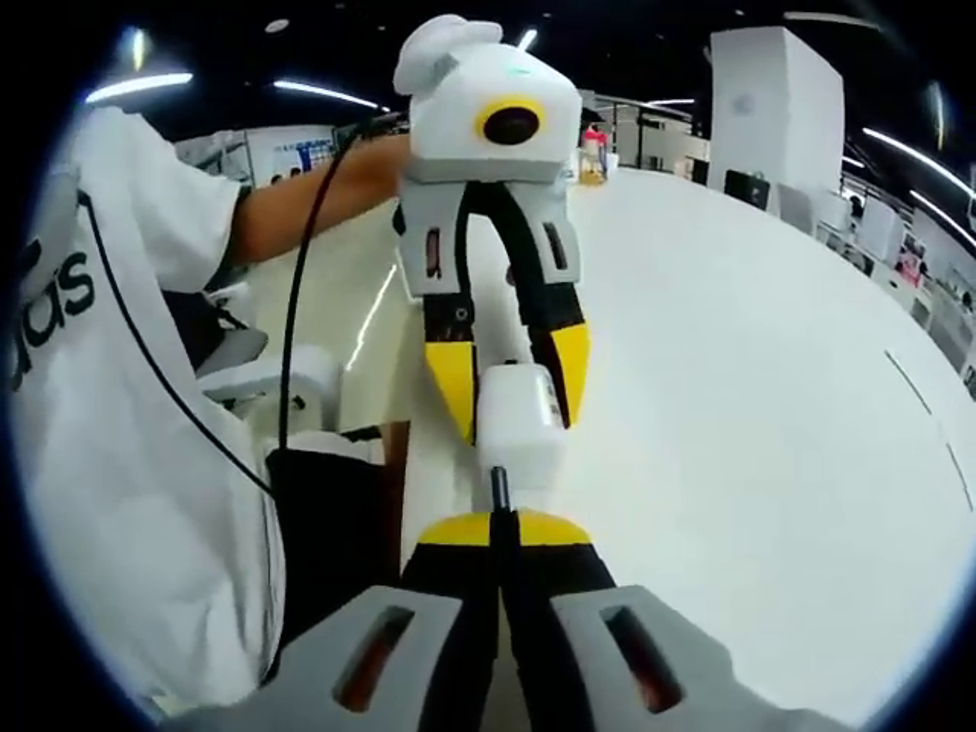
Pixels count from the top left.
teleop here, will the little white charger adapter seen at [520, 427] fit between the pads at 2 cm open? no
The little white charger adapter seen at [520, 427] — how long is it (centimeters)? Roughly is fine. ~6 cm
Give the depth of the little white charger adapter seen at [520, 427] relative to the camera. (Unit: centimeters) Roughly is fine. ~13 cm
